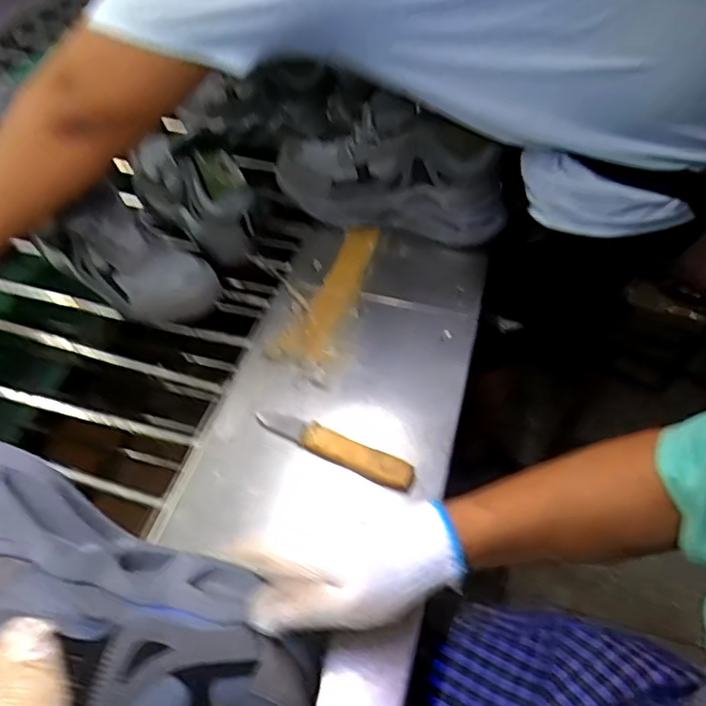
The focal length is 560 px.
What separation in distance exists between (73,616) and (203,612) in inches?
3.32

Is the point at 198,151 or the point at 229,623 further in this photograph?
the point at 198,151

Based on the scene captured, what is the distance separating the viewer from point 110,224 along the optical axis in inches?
25.11

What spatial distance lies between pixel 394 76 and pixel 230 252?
306mm

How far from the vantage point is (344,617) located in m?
0.360

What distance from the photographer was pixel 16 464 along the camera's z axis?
27.7cm

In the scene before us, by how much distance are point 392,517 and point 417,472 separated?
0.107m

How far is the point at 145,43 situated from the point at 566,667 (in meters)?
0.654

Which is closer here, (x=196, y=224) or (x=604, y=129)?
(x=604, y=129)

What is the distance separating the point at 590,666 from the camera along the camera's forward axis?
0.494 metres

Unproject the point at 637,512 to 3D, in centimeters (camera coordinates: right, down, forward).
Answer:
(20.9, 11.7, 40.8)

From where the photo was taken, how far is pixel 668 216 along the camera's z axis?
1.899 feet

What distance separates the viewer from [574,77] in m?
0.492

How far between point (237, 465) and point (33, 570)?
0.879ft

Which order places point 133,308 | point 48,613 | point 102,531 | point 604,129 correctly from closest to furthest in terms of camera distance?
1. point 48,613
2. point 102,531
3. point 604,129
4. point 133,308

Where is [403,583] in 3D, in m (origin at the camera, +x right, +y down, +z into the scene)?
(0.034, 0.156, 0.375)

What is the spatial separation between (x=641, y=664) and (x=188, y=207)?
2.303 feet

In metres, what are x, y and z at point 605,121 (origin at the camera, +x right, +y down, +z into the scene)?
(0.237, -0.217, 0.521)

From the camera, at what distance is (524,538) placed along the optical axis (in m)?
0.398

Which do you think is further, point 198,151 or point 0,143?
point 198,151

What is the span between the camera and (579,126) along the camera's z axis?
0.518 m

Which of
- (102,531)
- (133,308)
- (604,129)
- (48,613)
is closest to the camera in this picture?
(48,613)

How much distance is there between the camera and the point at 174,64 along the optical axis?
1.560 feet
